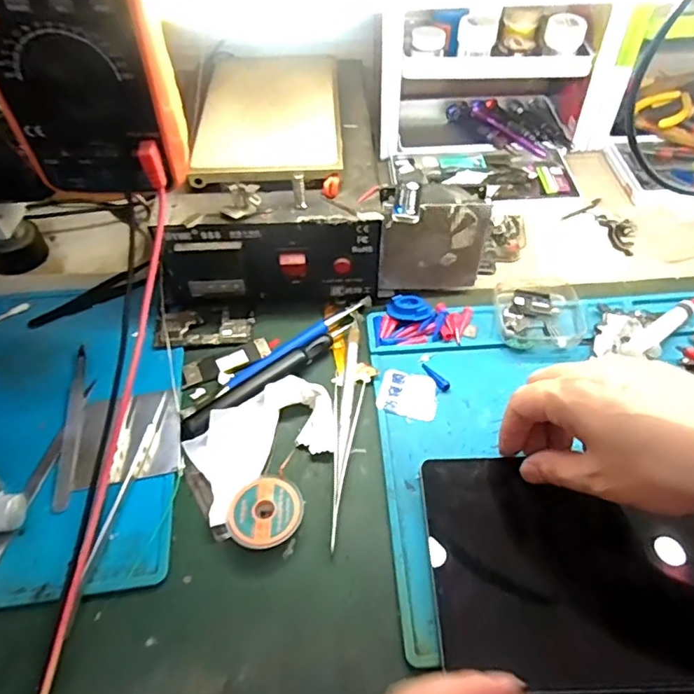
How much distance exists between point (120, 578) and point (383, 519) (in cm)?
15.3

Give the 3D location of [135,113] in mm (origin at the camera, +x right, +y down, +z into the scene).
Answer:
(-108, -120, 282)

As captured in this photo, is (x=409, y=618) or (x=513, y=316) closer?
(x=409, y=618)

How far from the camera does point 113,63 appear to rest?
262mm

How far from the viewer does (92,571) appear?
312 mm

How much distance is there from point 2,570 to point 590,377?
34.0 cm

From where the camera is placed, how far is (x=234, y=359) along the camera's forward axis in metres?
0.410

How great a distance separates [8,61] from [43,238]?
0.744 feet

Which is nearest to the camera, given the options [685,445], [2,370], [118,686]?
[685,445]

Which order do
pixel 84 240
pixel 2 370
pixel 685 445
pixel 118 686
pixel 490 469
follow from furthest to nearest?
pixel 84 240, pixel 2 370, pixel 490 469, pixel 118 686, pixel 685 445

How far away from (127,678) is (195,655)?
35 millimetres

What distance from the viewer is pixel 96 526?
0.327 m

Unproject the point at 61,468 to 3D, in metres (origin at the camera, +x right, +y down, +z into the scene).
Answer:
(-0.182, 0.077, 0.350)

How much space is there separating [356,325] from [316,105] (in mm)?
186

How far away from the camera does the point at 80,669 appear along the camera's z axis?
0.934 feet

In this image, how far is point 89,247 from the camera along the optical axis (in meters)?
0.455

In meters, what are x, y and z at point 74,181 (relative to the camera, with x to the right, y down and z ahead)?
(-0.156, -0.094, 0.315)

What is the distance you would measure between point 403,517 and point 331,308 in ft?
0.582

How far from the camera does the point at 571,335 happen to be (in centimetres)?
40.9

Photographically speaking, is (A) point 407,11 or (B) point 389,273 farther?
(A) point 407,11

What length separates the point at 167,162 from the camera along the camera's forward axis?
1.013 feet

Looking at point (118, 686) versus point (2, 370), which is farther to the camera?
point (2, 370)

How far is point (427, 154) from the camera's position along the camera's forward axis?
1.904 feet
